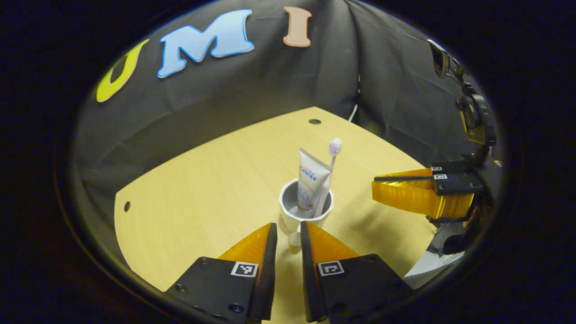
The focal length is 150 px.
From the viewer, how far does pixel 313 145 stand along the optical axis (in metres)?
0.481

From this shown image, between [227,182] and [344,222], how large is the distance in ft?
1.066

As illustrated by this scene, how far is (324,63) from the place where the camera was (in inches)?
20.61

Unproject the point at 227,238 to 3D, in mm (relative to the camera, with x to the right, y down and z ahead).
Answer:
(-133, 185, 261)

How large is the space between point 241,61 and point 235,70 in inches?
1.85

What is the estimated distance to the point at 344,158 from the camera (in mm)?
433

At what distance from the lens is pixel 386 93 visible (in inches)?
20.04

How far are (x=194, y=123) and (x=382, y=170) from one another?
2.207 ft

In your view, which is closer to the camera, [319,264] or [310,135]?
[319,264]

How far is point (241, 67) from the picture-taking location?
37.7 centimetres

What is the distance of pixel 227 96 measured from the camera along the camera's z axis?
1.408 ft

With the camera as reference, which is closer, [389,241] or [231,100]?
[389,241]

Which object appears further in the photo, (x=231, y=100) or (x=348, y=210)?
(x=231, y=100)

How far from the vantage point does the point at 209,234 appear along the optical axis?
0.866 ft

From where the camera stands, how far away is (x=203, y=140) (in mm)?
482

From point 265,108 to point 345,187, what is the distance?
46.0cm

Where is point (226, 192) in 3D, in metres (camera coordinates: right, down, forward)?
(-0.162, 0.082, 0.350)
